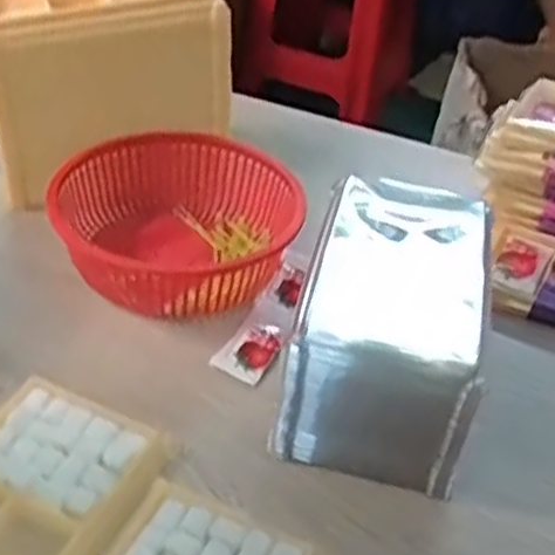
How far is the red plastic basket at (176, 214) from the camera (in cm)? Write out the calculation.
Edges: (44, 208), (307, 208)
Actual size ≈ 14.7 cm
Apparent size = 307 - 44 = 263 px
Focal length ≈ 820 px
Distance from the camera = focal length · actual size / apparent size = 820 · 14.7 / 263 = 45.8 cm
